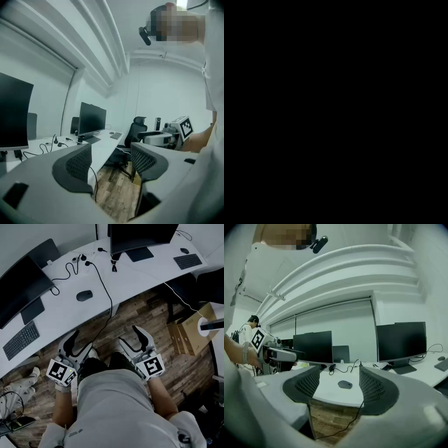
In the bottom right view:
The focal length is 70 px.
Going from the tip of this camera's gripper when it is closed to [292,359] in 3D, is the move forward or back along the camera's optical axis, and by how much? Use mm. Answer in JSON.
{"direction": "forward", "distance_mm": 55}

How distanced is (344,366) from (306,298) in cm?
144.9

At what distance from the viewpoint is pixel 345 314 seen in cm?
115.4

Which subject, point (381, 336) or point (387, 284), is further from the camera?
point (387, 284)

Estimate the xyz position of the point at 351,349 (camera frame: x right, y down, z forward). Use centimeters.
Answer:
(27.0, 23.6, 109.2)

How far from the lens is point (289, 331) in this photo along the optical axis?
1.70 m

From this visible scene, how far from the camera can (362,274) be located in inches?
29.43

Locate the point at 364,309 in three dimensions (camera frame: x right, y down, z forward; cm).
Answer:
(49.7, -45.6, 104.2)

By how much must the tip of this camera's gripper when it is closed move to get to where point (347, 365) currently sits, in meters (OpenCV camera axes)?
(0.140, 0.322, 0.662)

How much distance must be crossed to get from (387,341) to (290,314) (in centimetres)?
202.0

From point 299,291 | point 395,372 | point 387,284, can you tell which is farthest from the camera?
point 299,291

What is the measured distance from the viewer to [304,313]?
1.46 meters

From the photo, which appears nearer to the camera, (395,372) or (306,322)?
(395,372)

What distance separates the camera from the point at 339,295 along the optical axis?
0.99 m

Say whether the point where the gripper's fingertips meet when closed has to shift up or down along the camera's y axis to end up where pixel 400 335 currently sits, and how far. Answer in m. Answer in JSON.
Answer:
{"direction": "up", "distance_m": 0.053}

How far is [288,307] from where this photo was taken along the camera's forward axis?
1455mm

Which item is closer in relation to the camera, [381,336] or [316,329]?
[381,336]

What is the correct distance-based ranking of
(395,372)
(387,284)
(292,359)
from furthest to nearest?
1. (387,284)
2. (395,372)
3. (292,359)

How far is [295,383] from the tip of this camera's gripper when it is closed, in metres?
0.07

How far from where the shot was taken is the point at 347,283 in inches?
37.08

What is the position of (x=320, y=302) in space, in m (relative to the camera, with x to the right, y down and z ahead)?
(-0.300, -0.640, 1.157)

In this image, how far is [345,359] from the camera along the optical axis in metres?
0.85

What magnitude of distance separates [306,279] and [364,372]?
4.073 feet

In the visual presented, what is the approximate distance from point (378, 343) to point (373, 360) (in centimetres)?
63.5

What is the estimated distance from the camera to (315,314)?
4.514ft

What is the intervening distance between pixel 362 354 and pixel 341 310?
0.88m

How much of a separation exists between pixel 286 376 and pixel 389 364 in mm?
874
